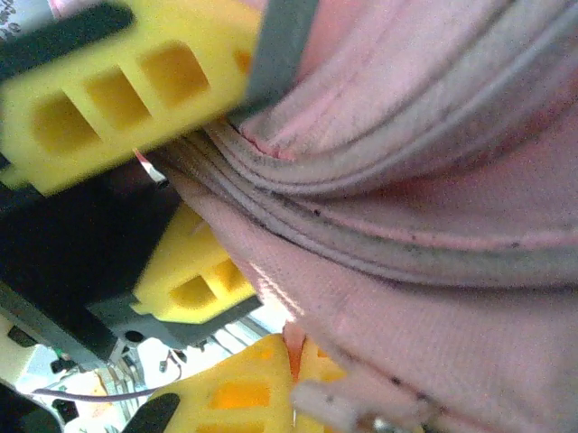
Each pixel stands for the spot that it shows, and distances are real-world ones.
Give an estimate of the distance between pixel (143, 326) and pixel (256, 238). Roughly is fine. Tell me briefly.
Around 46 mm.
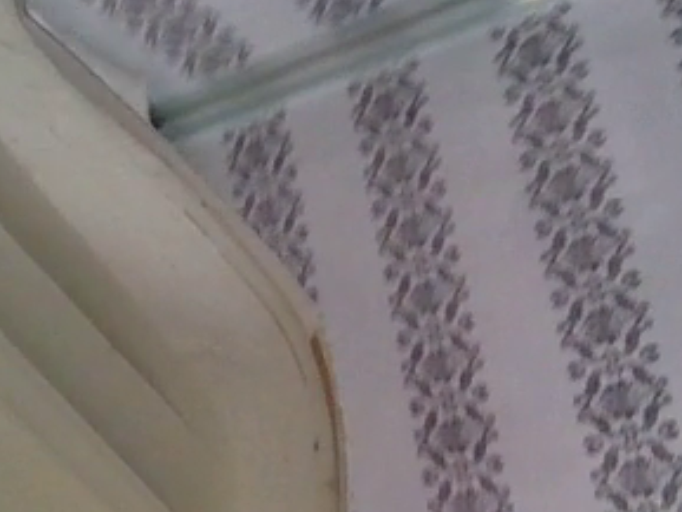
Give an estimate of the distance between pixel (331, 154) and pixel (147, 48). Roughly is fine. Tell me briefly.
Around 188 mm.
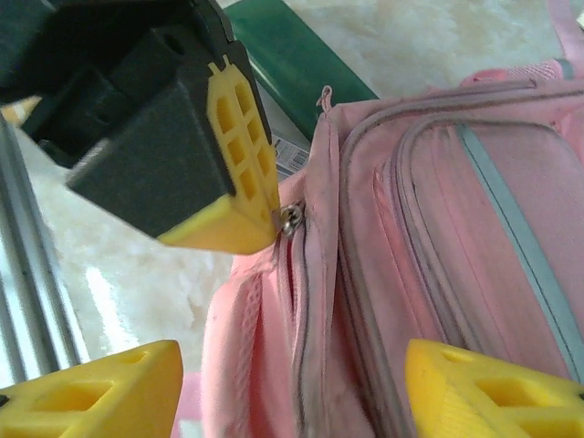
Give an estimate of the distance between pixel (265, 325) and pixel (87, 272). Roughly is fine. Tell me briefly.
Around 217 mm.
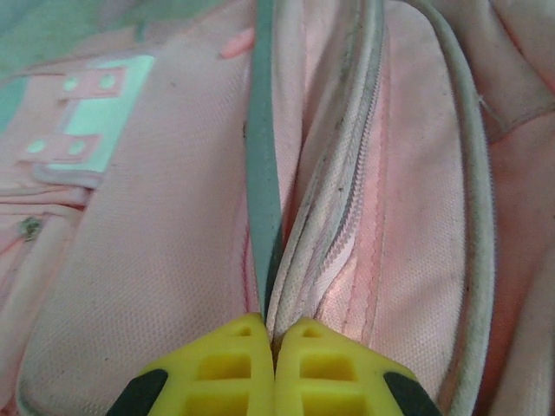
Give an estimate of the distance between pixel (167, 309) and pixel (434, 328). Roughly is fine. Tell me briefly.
Around 95 mm.
